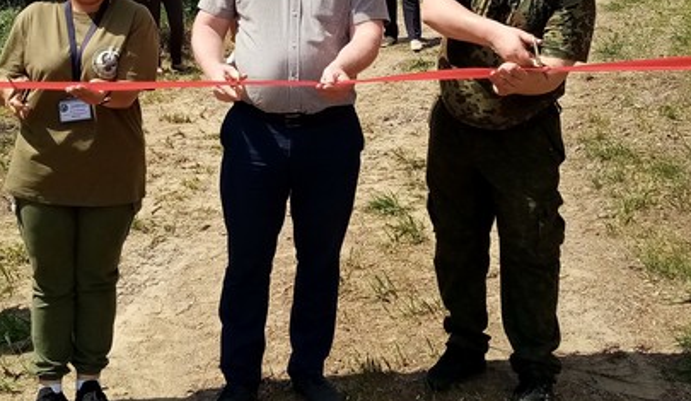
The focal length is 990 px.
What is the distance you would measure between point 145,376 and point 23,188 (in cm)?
120

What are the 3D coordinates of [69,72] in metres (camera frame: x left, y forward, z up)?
(1.01, 3.56, 0.47)

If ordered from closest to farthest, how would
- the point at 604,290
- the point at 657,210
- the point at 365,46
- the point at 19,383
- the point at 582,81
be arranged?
1. the point at 365,46
2. the point at 19,383
3. the point at 604,290
4. the point at 657,210
5. the point at 582,81

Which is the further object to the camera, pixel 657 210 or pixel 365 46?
pixel 657 210

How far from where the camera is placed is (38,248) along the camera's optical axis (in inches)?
144

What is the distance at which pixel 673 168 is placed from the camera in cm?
681

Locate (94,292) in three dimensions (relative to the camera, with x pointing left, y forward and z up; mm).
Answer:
(963, 3799, -352)

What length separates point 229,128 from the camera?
11.8 feet

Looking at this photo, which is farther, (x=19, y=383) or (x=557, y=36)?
(x=19, y=383)

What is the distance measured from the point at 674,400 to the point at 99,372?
7.70 feet

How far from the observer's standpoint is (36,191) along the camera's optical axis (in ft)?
11.7

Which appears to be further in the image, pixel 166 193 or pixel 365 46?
pixel 166 193

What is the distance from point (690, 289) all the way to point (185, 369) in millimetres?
2593

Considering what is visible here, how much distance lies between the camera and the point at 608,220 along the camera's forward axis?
610 cm

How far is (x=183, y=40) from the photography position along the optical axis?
10.8 metres

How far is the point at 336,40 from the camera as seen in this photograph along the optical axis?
11.3 ft

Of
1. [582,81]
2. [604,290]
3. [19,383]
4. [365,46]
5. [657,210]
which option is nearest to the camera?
[365,46]

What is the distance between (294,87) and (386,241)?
2548 mm

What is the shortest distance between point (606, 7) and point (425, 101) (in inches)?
155

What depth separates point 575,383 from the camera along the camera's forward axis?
168 inches

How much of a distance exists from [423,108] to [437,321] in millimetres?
4192

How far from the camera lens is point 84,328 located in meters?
3.84

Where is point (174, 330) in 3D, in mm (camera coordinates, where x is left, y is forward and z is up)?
(840, 4889, -634)
